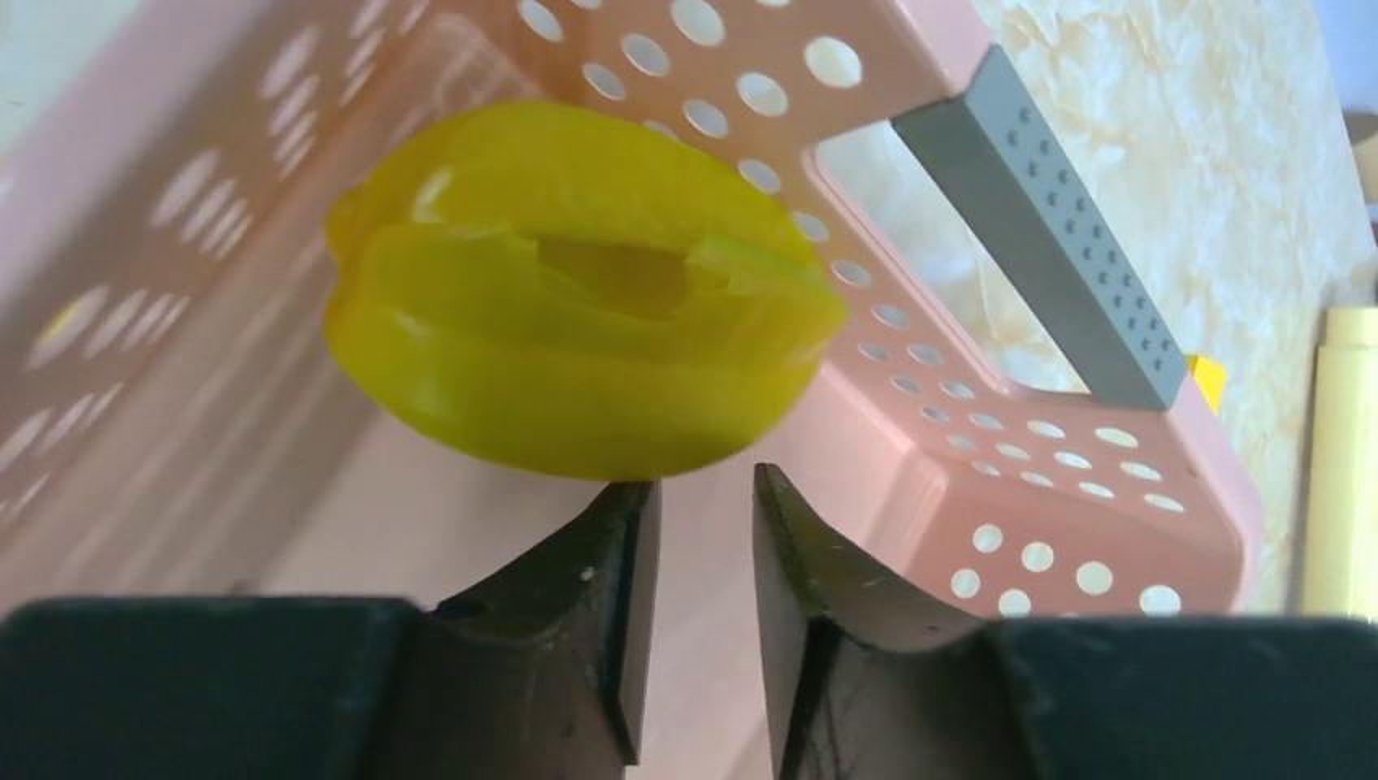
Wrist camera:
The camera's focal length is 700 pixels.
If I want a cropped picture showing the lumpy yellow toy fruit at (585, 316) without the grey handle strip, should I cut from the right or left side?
right
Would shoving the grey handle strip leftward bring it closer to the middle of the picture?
yes
